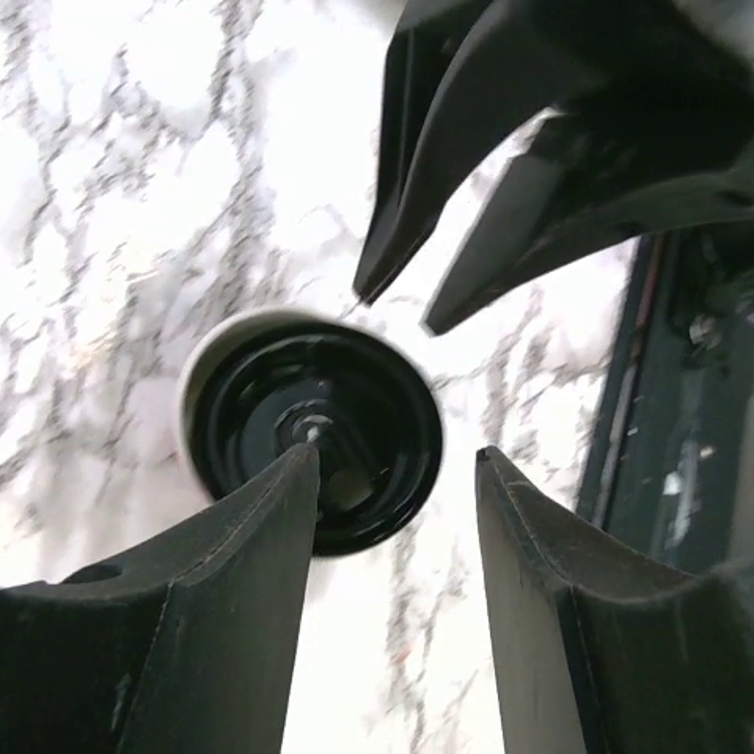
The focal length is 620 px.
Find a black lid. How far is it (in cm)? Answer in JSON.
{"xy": [321, 384], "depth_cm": 23.9}
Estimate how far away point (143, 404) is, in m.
0.291
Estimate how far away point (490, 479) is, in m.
0.119
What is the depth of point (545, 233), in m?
0.160
